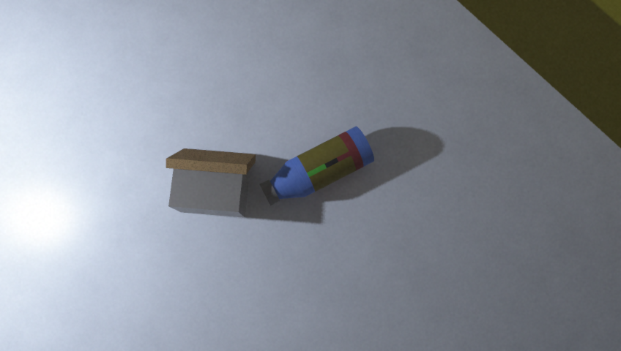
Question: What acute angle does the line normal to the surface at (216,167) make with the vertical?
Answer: roughly 22°

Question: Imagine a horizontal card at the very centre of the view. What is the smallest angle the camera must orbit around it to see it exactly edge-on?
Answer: roughly 80°

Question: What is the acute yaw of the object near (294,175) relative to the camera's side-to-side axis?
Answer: roughly 28°

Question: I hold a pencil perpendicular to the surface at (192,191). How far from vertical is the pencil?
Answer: roughly 0°

